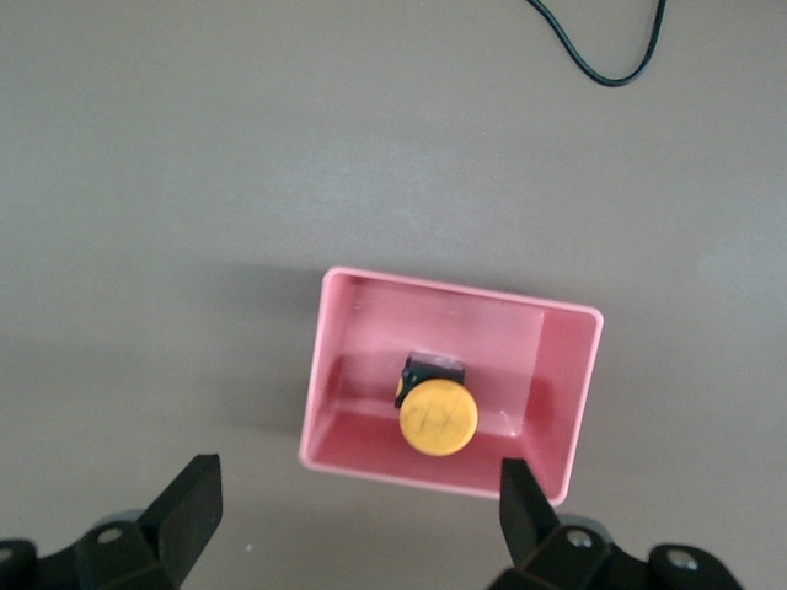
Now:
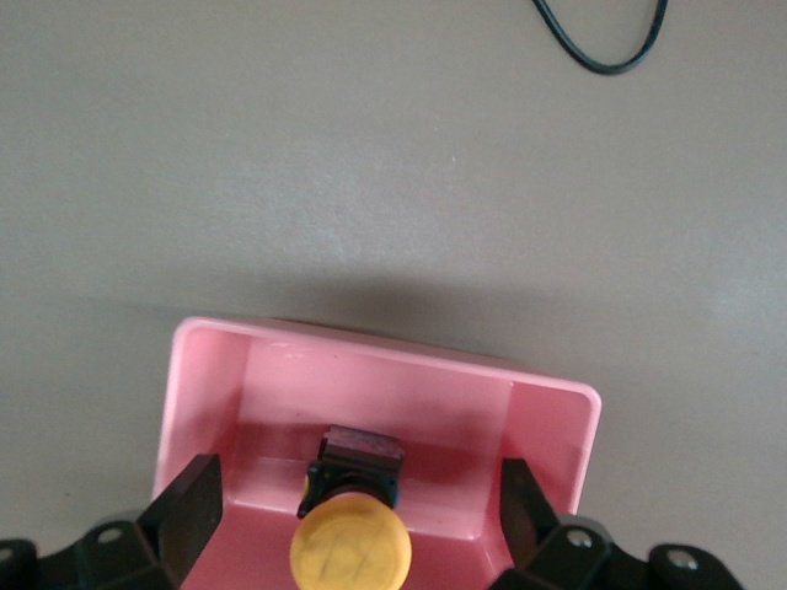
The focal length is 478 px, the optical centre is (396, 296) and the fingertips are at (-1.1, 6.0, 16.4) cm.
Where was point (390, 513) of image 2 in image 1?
[464, 389]
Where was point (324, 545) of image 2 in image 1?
[422, 409]
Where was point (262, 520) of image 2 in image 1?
[363, 420]
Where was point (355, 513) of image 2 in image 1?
[441, 388]
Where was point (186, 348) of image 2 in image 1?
[330, 287]
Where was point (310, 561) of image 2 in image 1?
[413, 419]
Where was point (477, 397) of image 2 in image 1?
[517, 326]
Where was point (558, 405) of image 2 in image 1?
[572, 324]
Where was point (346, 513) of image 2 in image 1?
[435, 388]
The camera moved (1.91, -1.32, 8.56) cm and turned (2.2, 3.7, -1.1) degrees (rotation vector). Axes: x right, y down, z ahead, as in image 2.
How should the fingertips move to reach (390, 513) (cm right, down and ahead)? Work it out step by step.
Same point in image 1: (464, 389)
Lens distortion: small
With the camera's turn undone = (464, 389) rotated by (-2.2, -3.7, 1.1) degrees = (431, 408)
Disparity in y = 408 − 513 = -105 px
Pixels from centre = 408 − 296 = 112 px
Depth = (focal length × move down − pixels from centre × move ahead) / disparity = (478 × (-1.32) − 112 × 8.56) / (-105) = (-630.96 − 958.72) / (-105) = -1589.68 / (-105) = 15.1 cm
Right of the camera = (x − centre x) × depth / focal length = (390 − 396) × 15.1 / 478 = -0.2 cm
Down from the camera = (y − centre y) × depth / focal length = (513 − 296) × 15.1 / 478 = 6.9 cm
From the fingertips = (right, down, depth) − fingertips = (-0.2, 6.9, 15.1) − (-1.1, 6.0, 16.4) = (0.9, 0.9, -1.3) cm
Is that point where the fingertips would close? yes
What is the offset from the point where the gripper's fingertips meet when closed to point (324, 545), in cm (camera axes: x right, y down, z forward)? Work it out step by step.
Same point in image 1: (422, 409)
Lens distortion: small
With the camera's turn undone = (422, 409) rotated by (-2.2, -3.7, 1.1) degrees = (389, 429)
Disparity in y = 429 − 545 = -116 px
Pixels from centre = 429 − 296 = 133 px
Depth = (focal length × move down − pixels from centre × move ahead) / disparity = (478 × (-1.32) − 133 × 8.56) / (-116) = (-630.96 − 1138.48) / (-116) = -1769.44 / (-116) = 15.3 cm
Right of the camera = (x − centre x) × depth / focal length = (324 − 396) × 15.3 / 478 = -2.3 cm
Down from the camera = (y − centre y) × depth / focal length = (545 − 296) × 15.3 / 478 = 8.0 cm
From the fingertips = (right, down, depth) − fingertips = (-2.3, 8.0, 15.3) − (-1.1, 6.0, 16.4) = (-1.2, 2.0, -1.1) cm
Is that point where the fingertips would close? no
